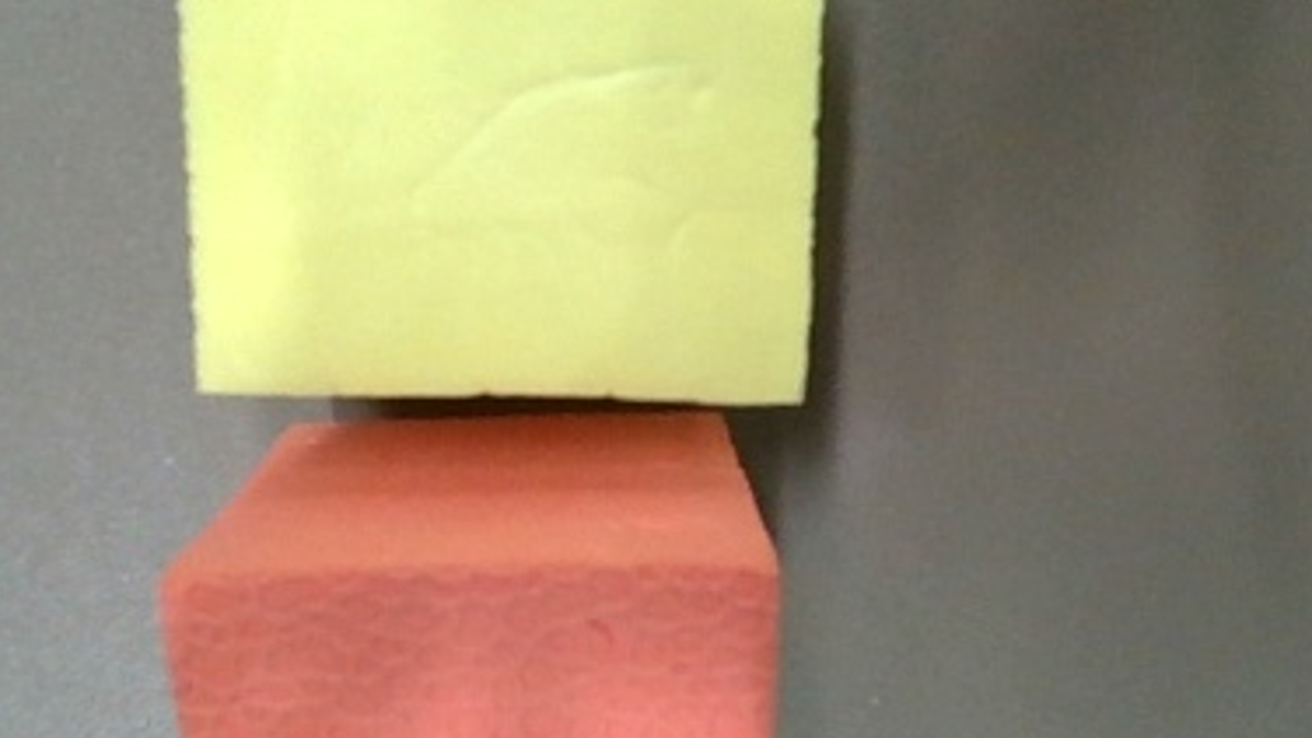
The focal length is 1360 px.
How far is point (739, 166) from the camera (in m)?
0.135
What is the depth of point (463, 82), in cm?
13.2
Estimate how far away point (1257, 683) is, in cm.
22.1
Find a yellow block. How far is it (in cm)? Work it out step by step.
Pixel: (505, 26)
Edges: (187, 85), (816, 100)
Span in the image = √((816 − 187)² + (100 − 85)²) = 629 px
Real span ≈ 6.1 cm
Depth = focal length × real span / span in the image = 1360 × 6.1 / 629 = 13.2 cm
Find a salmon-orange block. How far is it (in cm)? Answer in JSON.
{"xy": [474, 648], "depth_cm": 12.9}
